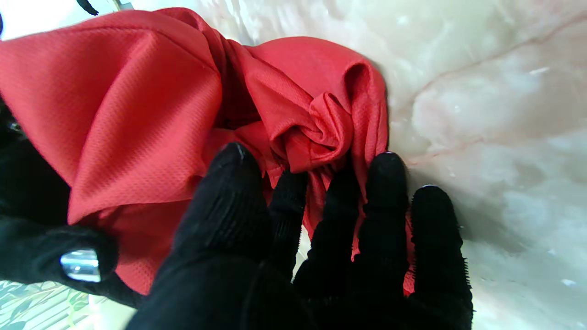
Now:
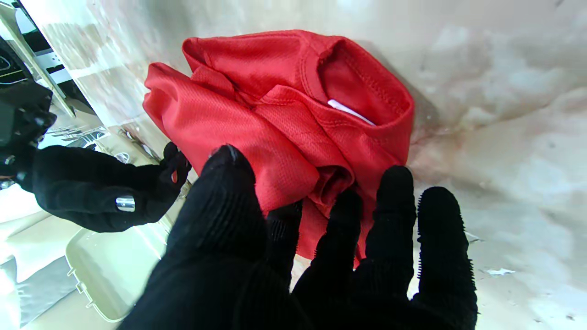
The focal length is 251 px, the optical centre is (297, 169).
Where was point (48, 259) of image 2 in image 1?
hidden
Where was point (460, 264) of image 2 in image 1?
on the gripper
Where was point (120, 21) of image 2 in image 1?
out of view
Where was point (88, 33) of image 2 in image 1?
out of view
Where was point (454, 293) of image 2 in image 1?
on the gripper
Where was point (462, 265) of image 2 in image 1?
on the gripper
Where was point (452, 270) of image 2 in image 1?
on the gripper
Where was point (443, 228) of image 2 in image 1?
on the gripper
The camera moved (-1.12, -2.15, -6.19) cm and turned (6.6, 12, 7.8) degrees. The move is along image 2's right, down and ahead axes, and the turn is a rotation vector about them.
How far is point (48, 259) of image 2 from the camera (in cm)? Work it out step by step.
Match in image 1: hidden, so can't triangulate
Depth ≈ 67.1 cm
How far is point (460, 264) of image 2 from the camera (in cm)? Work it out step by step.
Match in image 1: it moves with the camera, so can't triangulate
Depth ≈ 9.7 cm
